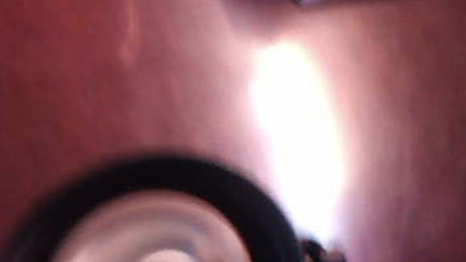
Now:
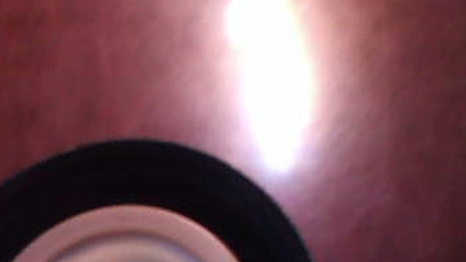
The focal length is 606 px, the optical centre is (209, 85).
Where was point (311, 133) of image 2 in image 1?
[344, 142]
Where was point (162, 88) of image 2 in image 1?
[221, 113]
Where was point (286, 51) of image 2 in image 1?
[320, 83]
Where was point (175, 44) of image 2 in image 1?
[229, 81]
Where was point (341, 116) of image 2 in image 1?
[368, 130]
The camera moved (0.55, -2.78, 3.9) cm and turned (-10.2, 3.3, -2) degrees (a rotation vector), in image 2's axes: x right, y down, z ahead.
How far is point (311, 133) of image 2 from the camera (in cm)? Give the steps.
Same point in image 1: (344, 142)
Lens distortion: small
Without the rotation = (344, 142) rotated by (10.2, -3.3, 2) degrees = (307, 38)
Parallax in y = 38 − 133 = -95 px
Pixels from centre = 38 − 85 = -47 px
Depth = (focal length × move down − pixels from centre × move ahead) / parallax = (606 × (-2.78) − (-47) × 3.9) / (-95) = (-1684.68 − (-183.3)) / (-95) = -1501.38 / (-95) = 15.8 cm
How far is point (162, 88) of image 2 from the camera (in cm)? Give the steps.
Same point in image 1: (221, 113)
Lens distortion: small
Without the rotation = (221, 113) rotated by (10.2, -3.3, 2) degrees = (187, 4)
Parallax in y = 4 − 88 = -84 px
Pixels from centre = 4 − 85 = -81 px
Depth = (focal length × move down − pixels from centre × move ahead) / parallax = (606 × (-2.78) − (-81) × 3.9) / (-84) = (-1684.68 − (-315.9)) / (-84) = -1368.78 / (-84) = 16.3 cm
